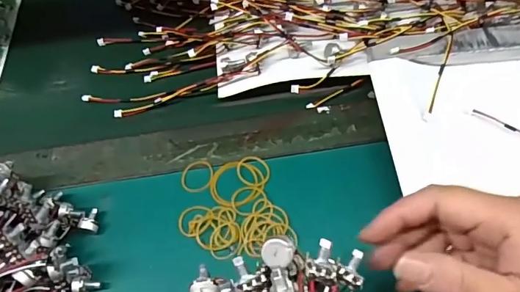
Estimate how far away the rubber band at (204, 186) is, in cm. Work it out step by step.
Edge pixels: (181, 176), (213, 176)
True span ~ 2.9 cm
Span in pixels = 213 - 181 = 32 px
Focal length ~ 430 px
Distance = focal length * true span / span in pixels = 430 * 2.9 / 32 = 39.0 cm
